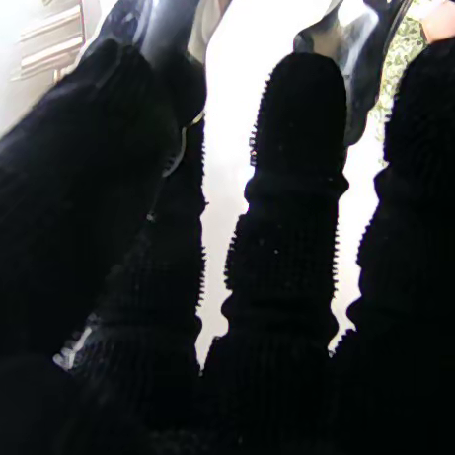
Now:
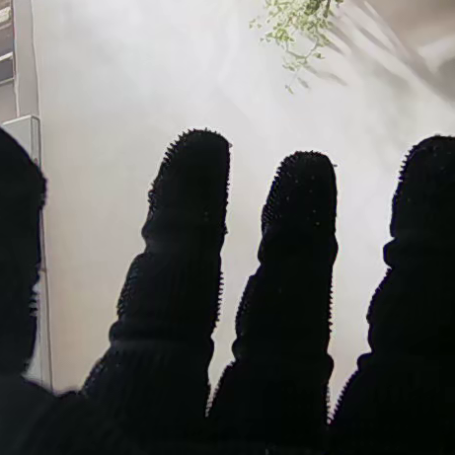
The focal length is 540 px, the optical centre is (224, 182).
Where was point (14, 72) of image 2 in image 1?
hidden
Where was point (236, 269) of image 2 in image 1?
hidden
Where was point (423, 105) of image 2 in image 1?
out of view
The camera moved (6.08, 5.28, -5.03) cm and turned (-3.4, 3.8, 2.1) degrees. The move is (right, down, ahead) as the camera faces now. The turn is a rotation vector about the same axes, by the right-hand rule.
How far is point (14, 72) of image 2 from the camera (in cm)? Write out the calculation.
Same point in image 1: hidden, so can't triangulate
Depth ≈ 87.7 cm
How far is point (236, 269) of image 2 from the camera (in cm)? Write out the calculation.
Same point in image 1: hidden, so can't triangulate
Depth ≈ 67.3 cm
